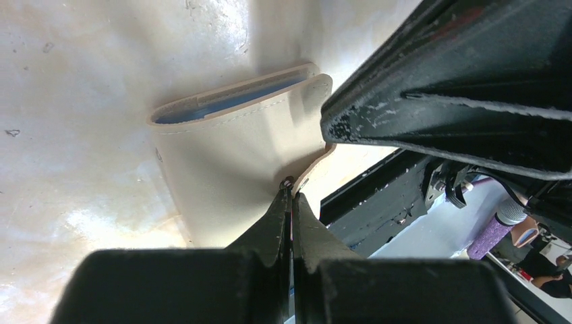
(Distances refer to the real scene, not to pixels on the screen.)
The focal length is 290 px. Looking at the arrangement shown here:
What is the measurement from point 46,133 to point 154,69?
1.55 inches

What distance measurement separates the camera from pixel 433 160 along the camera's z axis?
0.917ft

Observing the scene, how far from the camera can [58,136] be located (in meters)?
0.09

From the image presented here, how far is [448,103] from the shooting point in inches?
3.50

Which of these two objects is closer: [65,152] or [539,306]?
[65,152]

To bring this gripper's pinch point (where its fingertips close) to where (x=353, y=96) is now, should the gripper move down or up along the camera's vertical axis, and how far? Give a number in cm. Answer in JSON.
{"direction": "up", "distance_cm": 4.1}

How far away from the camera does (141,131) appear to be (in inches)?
4.26

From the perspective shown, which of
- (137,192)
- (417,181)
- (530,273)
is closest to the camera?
(137,192)

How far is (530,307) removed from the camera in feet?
11.26

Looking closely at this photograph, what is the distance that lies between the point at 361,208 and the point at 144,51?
209mm

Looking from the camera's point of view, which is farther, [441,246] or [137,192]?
[441,246]

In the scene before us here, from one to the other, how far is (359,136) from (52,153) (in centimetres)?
10.7

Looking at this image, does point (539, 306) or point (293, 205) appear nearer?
point (293, 205)

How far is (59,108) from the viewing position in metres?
0.09

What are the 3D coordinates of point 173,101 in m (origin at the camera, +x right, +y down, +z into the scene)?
(-0.044, -0.022, 0.108)

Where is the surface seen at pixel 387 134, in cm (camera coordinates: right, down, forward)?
(3.6, -1.0, 10.9)

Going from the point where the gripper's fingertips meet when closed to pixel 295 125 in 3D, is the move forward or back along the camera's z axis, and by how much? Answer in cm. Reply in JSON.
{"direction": "back", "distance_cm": 2.8}

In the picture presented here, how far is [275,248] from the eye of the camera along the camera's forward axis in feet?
0.26

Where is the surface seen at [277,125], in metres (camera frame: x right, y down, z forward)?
(-0.005, -0.015, 0.116)

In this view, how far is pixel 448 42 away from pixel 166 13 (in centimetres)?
8.2

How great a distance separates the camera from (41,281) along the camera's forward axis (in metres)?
0.12

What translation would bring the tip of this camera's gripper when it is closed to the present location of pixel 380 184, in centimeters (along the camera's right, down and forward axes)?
(7.9, 0.0, 10.6)

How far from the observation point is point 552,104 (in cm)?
7.7

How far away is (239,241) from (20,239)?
0.290 feet

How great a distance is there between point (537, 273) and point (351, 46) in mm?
5269

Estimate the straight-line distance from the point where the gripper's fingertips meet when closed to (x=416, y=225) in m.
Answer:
0.28

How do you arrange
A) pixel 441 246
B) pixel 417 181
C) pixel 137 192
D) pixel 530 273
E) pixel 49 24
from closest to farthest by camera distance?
1. pixel 49 24
2. pixel 137 192
3. pixel 417 181
4. pixel 441 246
5. pixel 530 273
